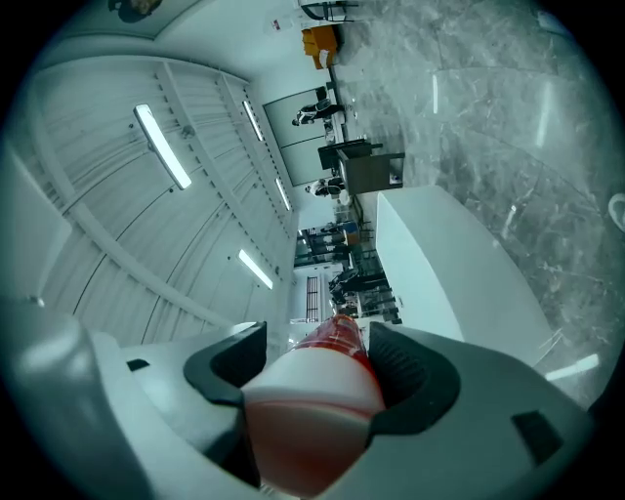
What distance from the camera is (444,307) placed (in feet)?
1.576

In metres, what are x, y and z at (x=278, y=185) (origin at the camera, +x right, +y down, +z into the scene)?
(-1.134, -2.127, 4.368)

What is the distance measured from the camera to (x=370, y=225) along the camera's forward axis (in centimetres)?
405.7

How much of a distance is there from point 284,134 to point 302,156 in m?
0.998

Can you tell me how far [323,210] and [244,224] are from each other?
3.365 meters

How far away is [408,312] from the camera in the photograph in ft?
2.969

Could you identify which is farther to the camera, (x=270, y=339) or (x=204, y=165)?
(x=270, y=339)

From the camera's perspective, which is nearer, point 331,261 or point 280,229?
point 280,229

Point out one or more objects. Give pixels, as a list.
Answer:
- bottle (318,400)

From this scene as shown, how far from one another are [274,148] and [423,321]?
5772 mm

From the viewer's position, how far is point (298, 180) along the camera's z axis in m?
5.208

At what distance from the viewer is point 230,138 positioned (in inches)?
103.68

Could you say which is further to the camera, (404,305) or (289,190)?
(289,190)

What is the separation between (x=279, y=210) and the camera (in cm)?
483.8

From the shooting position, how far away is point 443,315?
0.487 m

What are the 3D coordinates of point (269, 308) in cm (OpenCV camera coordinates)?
(-107.9, 132.3, 329.4)

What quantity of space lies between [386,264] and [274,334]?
10.245 ft

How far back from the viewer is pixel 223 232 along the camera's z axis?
2.320m
